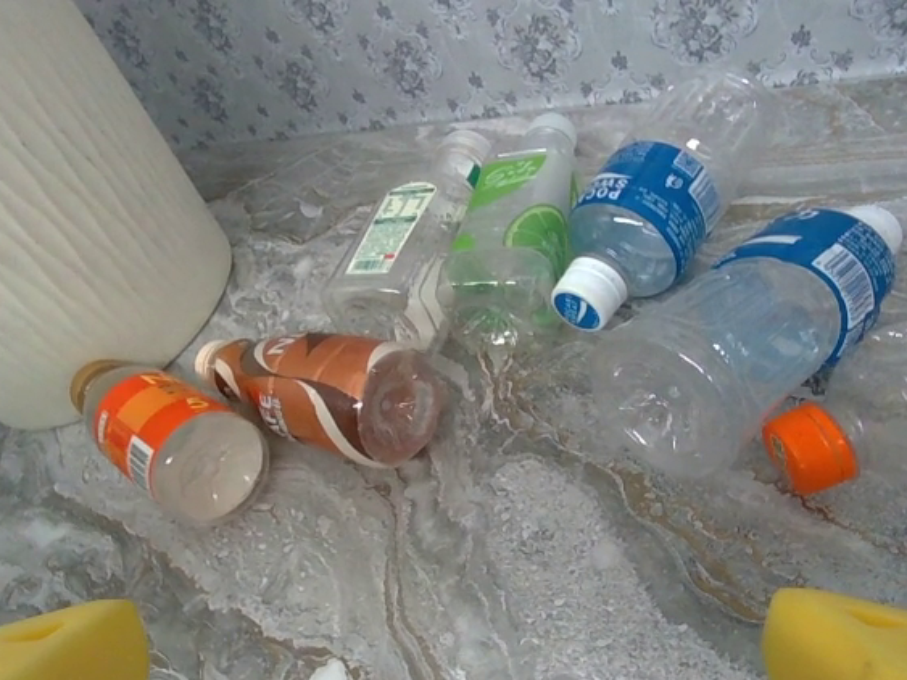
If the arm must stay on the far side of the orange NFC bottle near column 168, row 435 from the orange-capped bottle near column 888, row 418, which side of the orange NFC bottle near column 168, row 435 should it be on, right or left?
left
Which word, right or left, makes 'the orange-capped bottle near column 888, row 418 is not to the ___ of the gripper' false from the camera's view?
right
